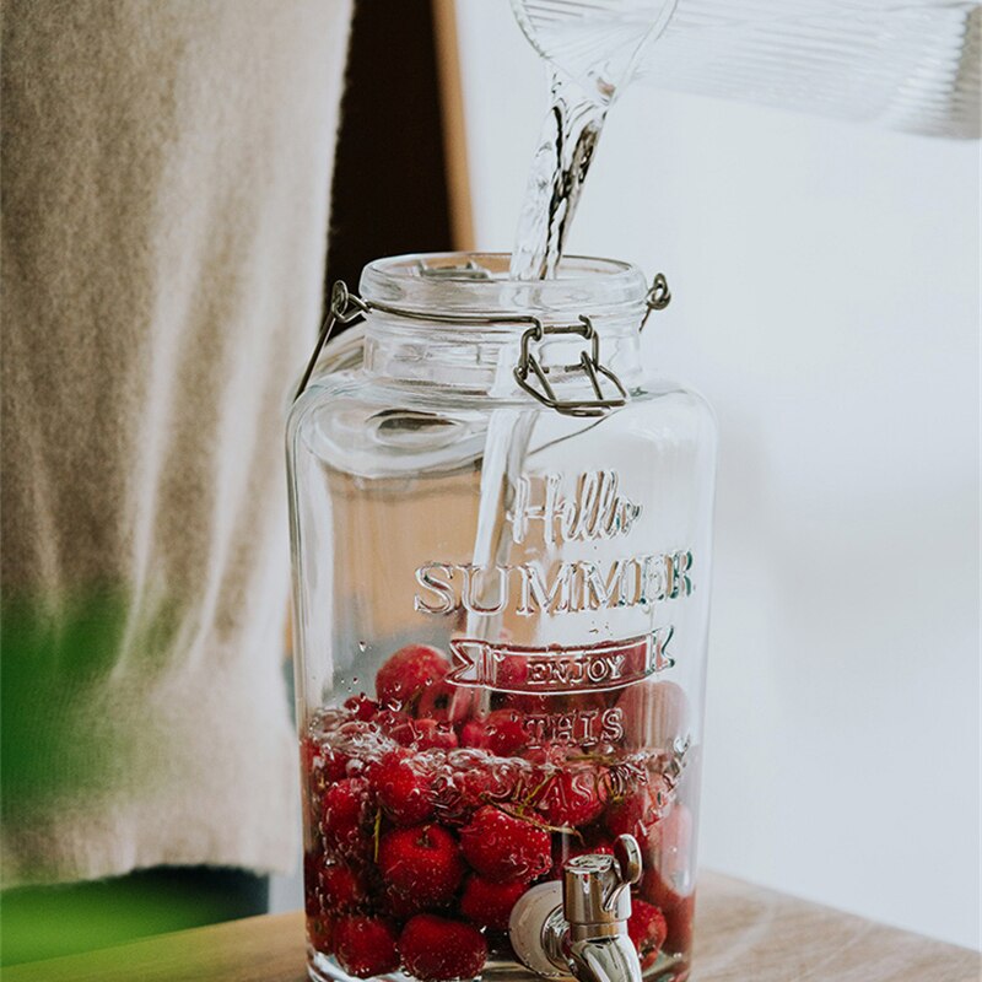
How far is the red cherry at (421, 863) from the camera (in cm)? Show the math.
Endpoints: (421, 826), (421, 908)
Actual span: about 2.6 cm
Apparent span = 908 - 826 = 82 px
Focal length: about 2310 px
Depth = focal length * actual span / apparent span = 2310 * 2.6 / 82 = 73.2 cm
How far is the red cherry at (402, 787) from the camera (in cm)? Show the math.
Endpoints: (401, 748), (402, 826)
Actual span: about 2.5 cm
Apparent span = sqrt((402 - 401)^2 + (826 - 748)^2) = 78 px
Depth = focal length * actual span / apparent span = 2310 * 2.5 / 78 = 74.0 cm
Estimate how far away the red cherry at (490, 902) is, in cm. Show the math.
Endpoints: (464, 887), (528, 887)
Actual span: about 2.0 cm
Apparent span = 528 - 464 = 64 px
Depth = focal length * actual span / apparent span = 2310 * 2.0 / 64 = 72.2 cm
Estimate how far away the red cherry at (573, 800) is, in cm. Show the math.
Endpoints: (538, 803), (605, 803)
Actual span: about 2.1 cm
Apparent span = 605 - 538 = 67 px
Depth = focal length * actual span / apparent span = 2310 * 2.1 / 67 = 72.4 cm
